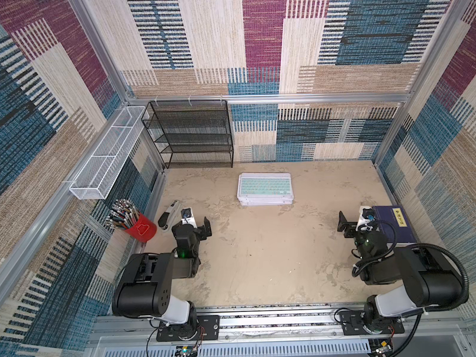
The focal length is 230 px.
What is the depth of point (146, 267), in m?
0.517
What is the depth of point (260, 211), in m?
1.050
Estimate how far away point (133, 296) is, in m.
0.443
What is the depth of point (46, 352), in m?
0.592
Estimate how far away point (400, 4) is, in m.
0.725
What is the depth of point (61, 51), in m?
0.650
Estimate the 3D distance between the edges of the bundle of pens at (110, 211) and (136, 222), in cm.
10.0
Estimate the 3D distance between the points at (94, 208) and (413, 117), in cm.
130.1
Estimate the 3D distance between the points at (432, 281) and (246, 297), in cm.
57.6
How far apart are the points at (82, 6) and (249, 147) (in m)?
0.779
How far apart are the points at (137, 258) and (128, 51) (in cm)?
74.7
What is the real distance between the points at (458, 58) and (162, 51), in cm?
101.0
